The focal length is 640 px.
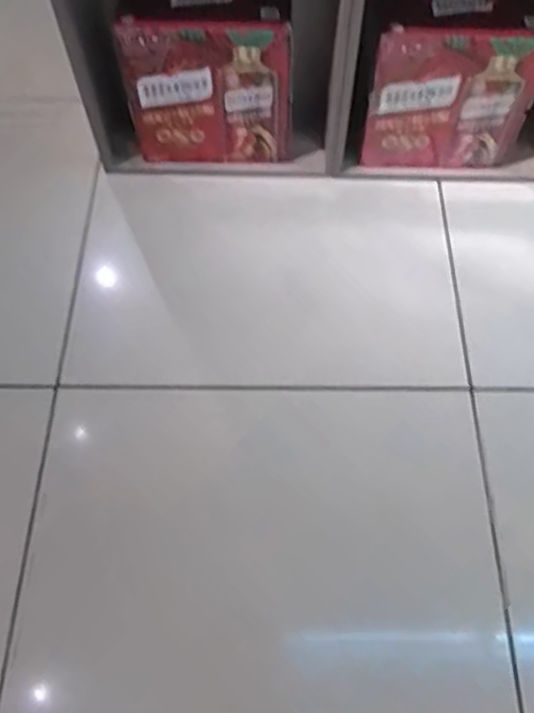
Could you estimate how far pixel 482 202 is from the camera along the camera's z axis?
3.657 feet

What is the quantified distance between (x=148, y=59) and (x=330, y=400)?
1.862 feet

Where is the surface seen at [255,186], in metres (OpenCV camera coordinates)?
(-0.020, -0.297, 1.119)

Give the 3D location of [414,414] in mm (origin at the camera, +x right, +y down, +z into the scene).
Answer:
(214, 84, 919)

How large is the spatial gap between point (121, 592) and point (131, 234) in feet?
1.940

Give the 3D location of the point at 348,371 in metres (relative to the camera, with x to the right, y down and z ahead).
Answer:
(0.135, 0.025, 1.050)

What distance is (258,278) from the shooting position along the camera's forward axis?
1122 millimetres

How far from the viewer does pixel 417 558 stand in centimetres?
89.3

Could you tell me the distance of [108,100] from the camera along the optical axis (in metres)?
1.116

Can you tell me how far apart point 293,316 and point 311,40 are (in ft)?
1.494

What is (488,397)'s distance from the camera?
1.044 metres

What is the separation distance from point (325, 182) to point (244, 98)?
201mm

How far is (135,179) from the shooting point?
1121mm

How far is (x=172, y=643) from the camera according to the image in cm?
95.2

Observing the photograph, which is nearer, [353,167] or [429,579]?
[429,579]

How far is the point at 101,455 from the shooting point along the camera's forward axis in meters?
0.959

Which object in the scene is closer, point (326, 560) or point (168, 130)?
point (326, 560)

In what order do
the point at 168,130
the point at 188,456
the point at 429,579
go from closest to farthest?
the point at 429,579, the point at 188,456, the point at 168,130

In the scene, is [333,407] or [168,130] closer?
[333,407]

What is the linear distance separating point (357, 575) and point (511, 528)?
255 millimetres

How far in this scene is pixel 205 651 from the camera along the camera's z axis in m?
0.940

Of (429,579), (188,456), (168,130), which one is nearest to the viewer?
(429,579)

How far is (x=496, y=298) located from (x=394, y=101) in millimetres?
363
